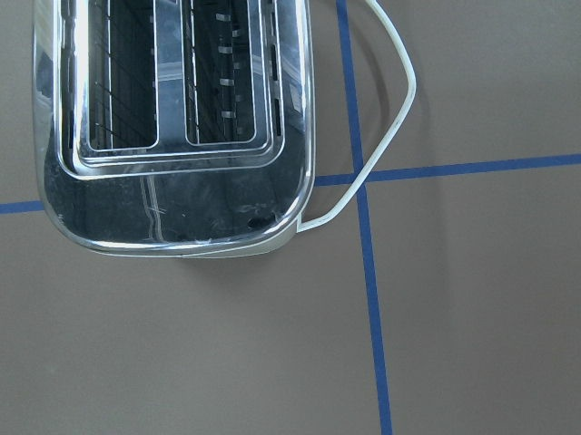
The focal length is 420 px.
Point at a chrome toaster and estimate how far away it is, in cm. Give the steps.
Position in the image: (172, 118)
Edges: (34, 129), (314, 129)
Apparent span = 314 - 34 = 280 px
Real span ~ 15.2 cm
Depth = focal length * real span / apparent span = 420 * 15.2 / 280 = 22.8 cm
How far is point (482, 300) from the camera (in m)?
0.395
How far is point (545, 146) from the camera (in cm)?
40.9
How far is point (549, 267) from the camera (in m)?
0.397
